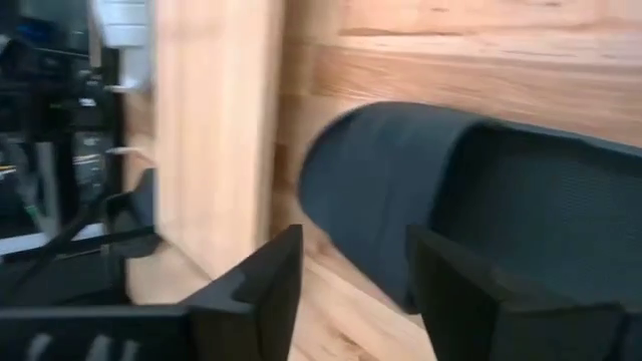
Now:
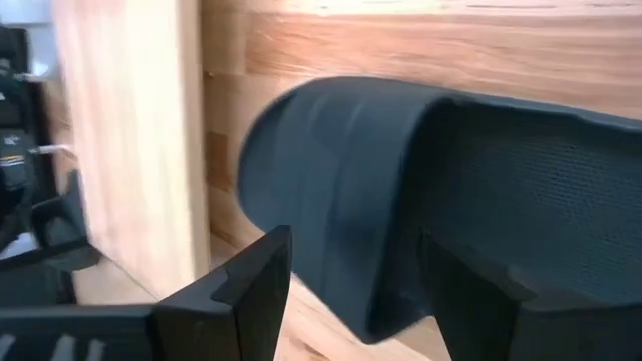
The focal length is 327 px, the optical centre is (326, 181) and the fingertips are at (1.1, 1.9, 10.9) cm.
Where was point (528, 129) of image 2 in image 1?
[548, 151]
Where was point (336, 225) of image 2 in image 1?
[386, 225]
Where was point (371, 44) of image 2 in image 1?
[422, 77]
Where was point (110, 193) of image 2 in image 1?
[184, 188]
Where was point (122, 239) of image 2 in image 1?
[189, 229]
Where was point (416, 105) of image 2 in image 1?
[457, 128]
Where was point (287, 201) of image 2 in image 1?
[343, 203]
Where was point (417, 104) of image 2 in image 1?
[458, 127]
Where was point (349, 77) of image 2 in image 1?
[402, 103]
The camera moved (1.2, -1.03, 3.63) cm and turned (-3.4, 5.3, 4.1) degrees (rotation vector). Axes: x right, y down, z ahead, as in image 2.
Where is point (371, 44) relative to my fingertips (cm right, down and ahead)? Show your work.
Match in image 1: (422, 77)
Lens distortion: small
Corrected for the turn = (422, 77) rotated by (3.4, -5.3, -4.1) degrees = (383, 52)
Parallax in x = 383 - 371 = 12 px
Pixels from centre = 383 - 326 = 57 px
Depth = (focal length * move right - pixels from centre * move ahead) / parallax = (327 * 1.2 - 57 * 3.63) / 12 = (392.4 - 206.91) / 12 = 185.49 / 12 = 15.5 cm
Right of the camera = (x - centre x) * depth / focal length = (371 - 326) * 15.5 / 327 = 2.1 cm
Down from the camera = (y - centre y) * depth / focal length = (44 - 181) * 15.5 / 327 = -6.5 cm
From the fingertips = (right, down, depth) - fingertips = (2.1, -6.5, 15.5) - (1.1, 1.9, 10.9) = (1.0, -8.4, 4.6) cm
Is that point where the fingertips would close? no
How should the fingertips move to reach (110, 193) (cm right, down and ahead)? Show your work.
Match in image 1: (184, 188)
Lens distortion: small
Corrected for the turn = (184, 188) rotated by (3.4, -5.3, -4.1) degrees = (147, 180)
Parallax in x = 147 - 110 = 37 px
Pixels from centre = 147 - 326 = -179 px
Depth = (focal length * move right - pixels from centre * move ahead) / parallax = (327 * 1.2 - (-179) * 3.63) / 37 = (392.4 - (-649.77)) / 37 = 1042.17 / 37 = 28.2 cm
Right of the camera ≈ -18.9 cm
Down from the camera ≈ 1.0 cm
From the fingertips = (right, down, depth) - fingertips = (-18.9, 1.0, 28.2) - (1.1, 1.9, 10.9) = (-20.0, -0.9, 17.3) cm
Is that point where the fingertips would close? no
